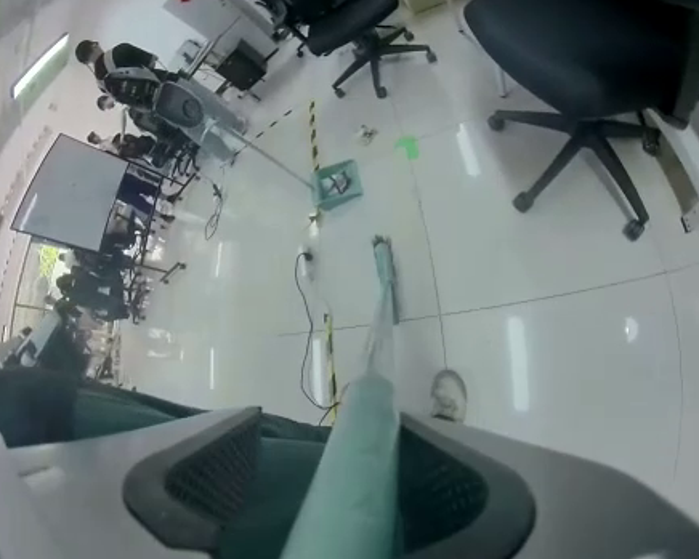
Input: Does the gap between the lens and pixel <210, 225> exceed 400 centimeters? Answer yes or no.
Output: no
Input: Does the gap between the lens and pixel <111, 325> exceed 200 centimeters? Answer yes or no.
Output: yes
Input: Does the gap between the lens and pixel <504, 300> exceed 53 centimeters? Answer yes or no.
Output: yes
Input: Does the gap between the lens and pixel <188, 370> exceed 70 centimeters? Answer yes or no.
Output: yes
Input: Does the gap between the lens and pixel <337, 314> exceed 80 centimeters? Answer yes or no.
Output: yes
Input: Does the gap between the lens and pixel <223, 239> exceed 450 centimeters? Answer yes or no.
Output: no
